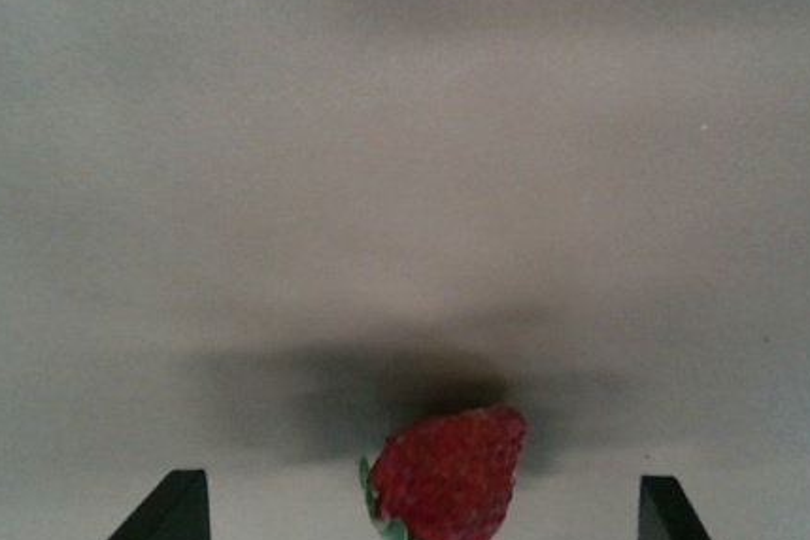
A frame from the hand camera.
gripper tip distance to the loose strawberry at (446,480) ... 1.8 cm
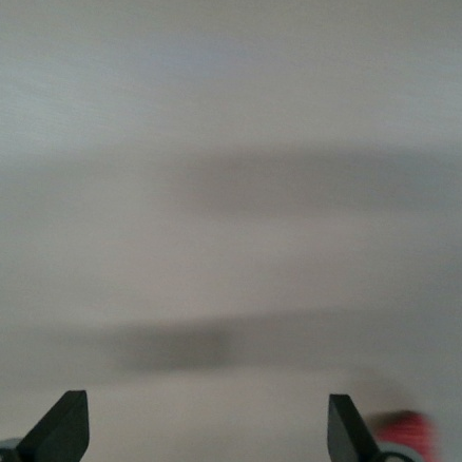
gripper tip distance to the blurred strawberry at (410,436) ... 12.2 cm
